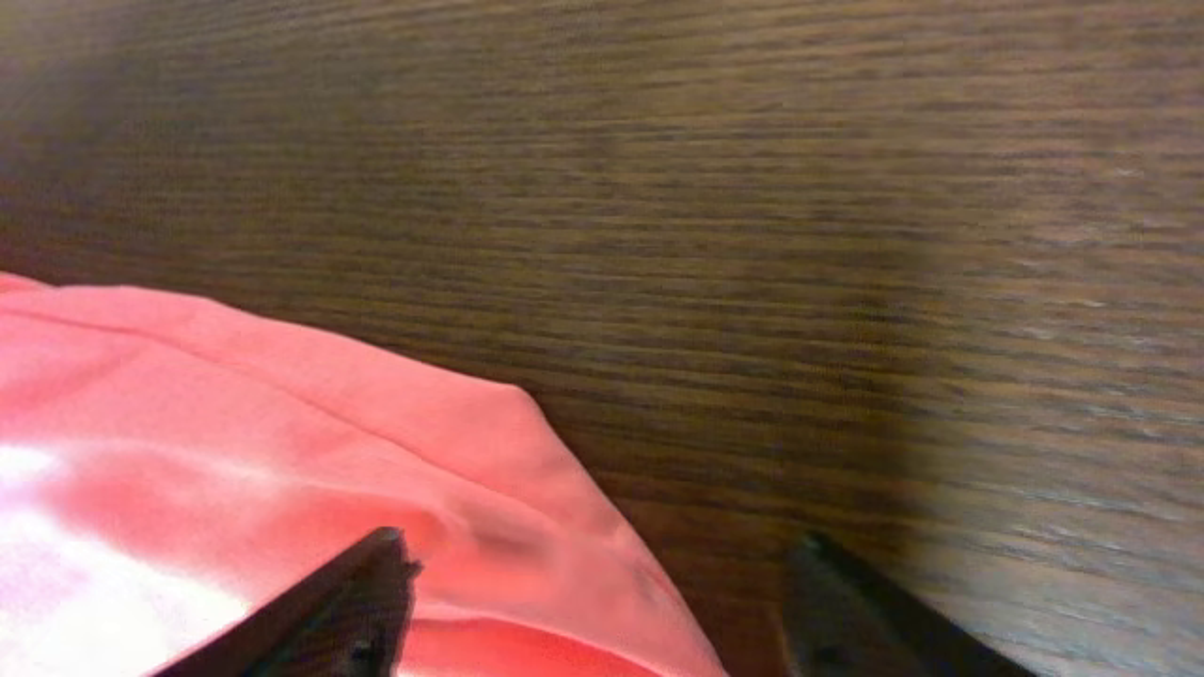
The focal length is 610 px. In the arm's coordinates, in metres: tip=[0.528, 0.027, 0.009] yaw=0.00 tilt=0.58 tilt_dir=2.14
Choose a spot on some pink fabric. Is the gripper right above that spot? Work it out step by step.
Pink fabric: pixel (222, 439)
Where the gripper would land: (610, 548)
Gap right in the picture ≈ -0.079 m
Gap up in the picture ≈ 0.015 m
Picture right, in the arm's axes = (cos(yaw), sin(yaw)) = (cos(0.00), sin(0.00)) = (1.000, 0.000)
Picture up, in the arm's axes = (-sin(yaw), cos(yaw)) = (0.000, 1.000)
Move = gap right * picture right + gap up * picture up = -0.079 * (1.000, 0.000) + 0.015 * (0.000, 1.000) = (-0.079, 0.015) m
New position = tip + move = (0.528, 0.027) + (-0.079, 0.015) = (0.449, 0.042) m
Length of the move = sqrt((-0.079)^2 + 0.015^2) = 0.080 m
Lined up (within 0.02 m)? 0.080 >= 0.02, so no
